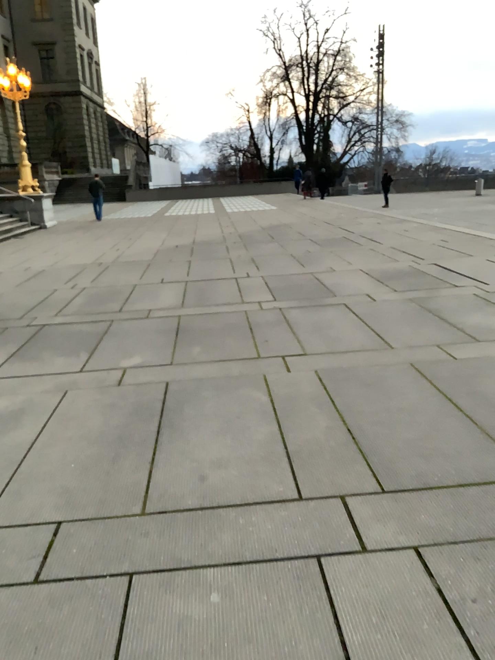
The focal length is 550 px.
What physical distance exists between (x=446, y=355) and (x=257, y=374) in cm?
152

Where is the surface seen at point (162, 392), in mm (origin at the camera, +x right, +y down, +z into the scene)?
(-613, 505, 4020)

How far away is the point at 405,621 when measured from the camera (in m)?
1.88

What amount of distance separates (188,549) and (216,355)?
252cm

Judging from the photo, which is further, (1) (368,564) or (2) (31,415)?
(2) (31,415)

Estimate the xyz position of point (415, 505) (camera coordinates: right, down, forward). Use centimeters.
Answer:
(77, 83, 251)

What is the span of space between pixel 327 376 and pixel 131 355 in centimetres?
177

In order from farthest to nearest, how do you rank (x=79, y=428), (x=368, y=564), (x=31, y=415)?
(x=31, y=415)
(x=79, y=428)
(x=368, y=564)

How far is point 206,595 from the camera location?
2035 mm

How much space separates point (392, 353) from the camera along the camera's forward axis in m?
4.54

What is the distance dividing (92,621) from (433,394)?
258 cm

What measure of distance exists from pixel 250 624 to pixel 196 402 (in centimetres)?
201

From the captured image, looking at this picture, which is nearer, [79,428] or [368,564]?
[368,564]

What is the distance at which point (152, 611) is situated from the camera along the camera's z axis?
1978 millimetres

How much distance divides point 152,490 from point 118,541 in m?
0.40

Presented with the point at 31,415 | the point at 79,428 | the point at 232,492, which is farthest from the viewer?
the point at 31,415

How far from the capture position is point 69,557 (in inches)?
90.1

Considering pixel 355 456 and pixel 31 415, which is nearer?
pixel 355 456

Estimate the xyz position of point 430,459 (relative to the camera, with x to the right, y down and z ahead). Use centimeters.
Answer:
(97, 72, 290)

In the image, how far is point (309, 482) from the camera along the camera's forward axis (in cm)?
275

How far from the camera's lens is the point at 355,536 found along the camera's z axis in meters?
2.31

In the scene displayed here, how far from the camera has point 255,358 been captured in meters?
4.62

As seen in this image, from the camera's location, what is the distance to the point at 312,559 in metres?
2.19
